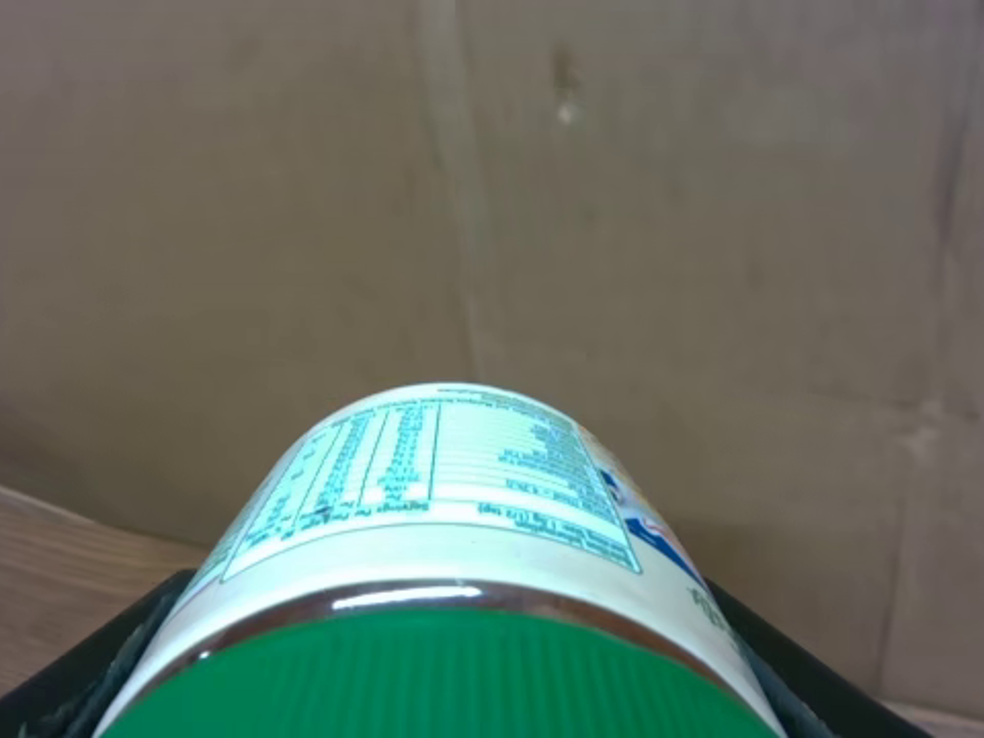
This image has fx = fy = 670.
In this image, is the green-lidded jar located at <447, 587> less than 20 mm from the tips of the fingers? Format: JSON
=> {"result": false}
